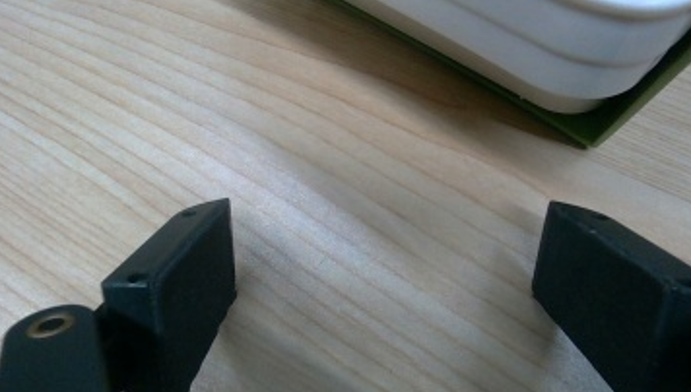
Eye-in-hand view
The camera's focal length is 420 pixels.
What's the depth of the point at <526, 59> in this frame? The camera is 7.6 cm from the point at <526, 59>.
I'd like the distance from the camera to the point at <554, 313>. It's roughly 9.3 cm from the lens.
Please report how much more distance separates the camera from the point at <332, 294> than from the point at <627, 86>. by 2.5 cm
What depth does the camera see the point at <173, 142> at? 12.4 cm, roughly.
Give me the depth of the point at <332, 317>. Roughly 9.9 cm.
